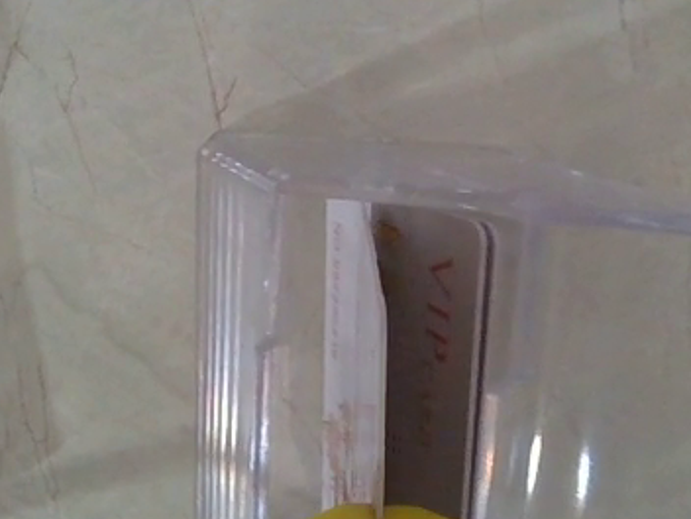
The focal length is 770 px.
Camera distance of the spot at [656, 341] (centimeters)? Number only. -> 16.2
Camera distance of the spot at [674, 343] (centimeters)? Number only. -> 16.2
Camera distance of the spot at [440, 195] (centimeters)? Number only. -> 14.8
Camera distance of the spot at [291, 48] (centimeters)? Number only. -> 14.7
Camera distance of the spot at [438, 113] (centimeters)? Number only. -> 15.0
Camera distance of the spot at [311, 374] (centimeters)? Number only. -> 15.8
